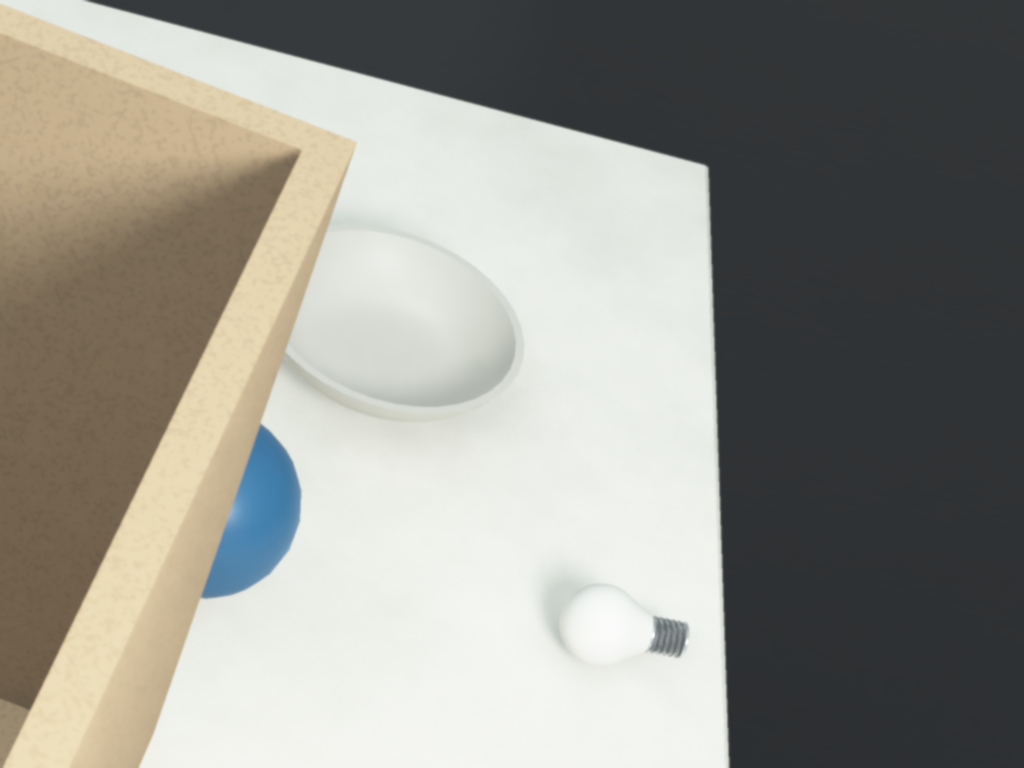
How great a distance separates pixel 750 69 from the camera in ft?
8.433

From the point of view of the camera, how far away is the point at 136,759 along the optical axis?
0.847 meters

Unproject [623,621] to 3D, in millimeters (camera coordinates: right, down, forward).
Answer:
(34, 72, 952)

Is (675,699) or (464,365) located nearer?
(675,699)

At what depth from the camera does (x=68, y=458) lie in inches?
32.32

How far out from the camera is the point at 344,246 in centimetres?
105.2

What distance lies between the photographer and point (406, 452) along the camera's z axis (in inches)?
39.85

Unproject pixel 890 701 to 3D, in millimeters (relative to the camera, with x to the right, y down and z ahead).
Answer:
(249, 209, 2068)

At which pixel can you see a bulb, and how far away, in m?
[616, 627], 0.951 m

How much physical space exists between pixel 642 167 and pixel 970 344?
1.255 m

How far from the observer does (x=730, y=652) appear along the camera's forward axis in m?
2.056

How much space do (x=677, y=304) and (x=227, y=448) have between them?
0.428m

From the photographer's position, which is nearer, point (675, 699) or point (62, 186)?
point (62, 186)

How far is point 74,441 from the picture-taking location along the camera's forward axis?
817 mm

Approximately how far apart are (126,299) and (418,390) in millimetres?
255

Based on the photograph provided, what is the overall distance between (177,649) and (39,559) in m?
0.045

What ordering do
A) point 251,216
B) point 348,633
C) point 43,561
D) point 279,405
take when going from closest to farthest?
point 251,216 → point 43,561 → point 348,633 → point 279,405

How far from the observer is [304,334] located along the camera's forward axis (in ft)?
3.387
